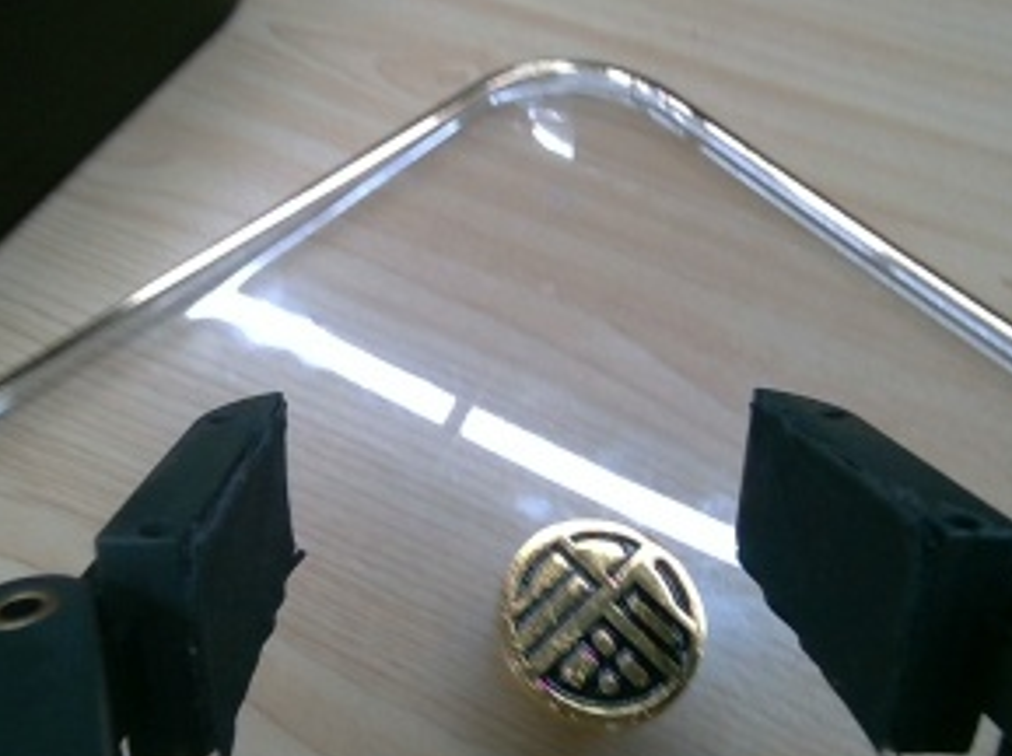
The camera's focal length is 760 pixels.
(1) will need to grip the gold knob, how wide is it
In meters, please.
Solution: 0.033
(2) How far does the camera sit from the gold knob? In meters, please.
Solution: 0.124
